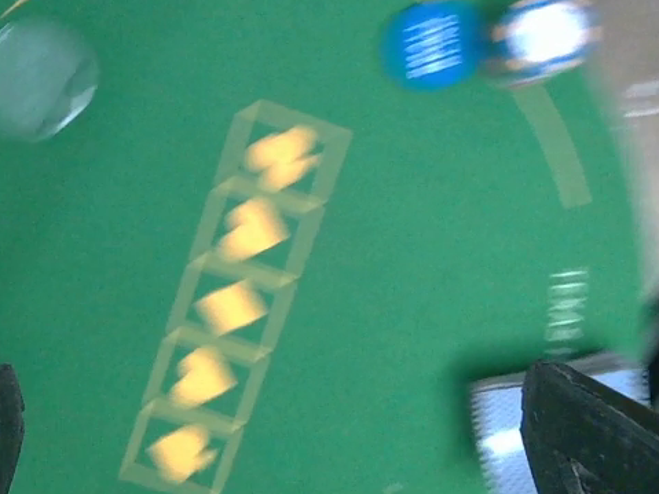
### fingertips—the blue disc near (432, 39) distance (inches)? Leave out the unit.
10.2

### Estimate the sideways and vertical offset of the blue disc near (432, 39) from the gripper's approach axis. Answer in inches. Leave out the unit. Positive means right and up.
[3.6, 1.0]

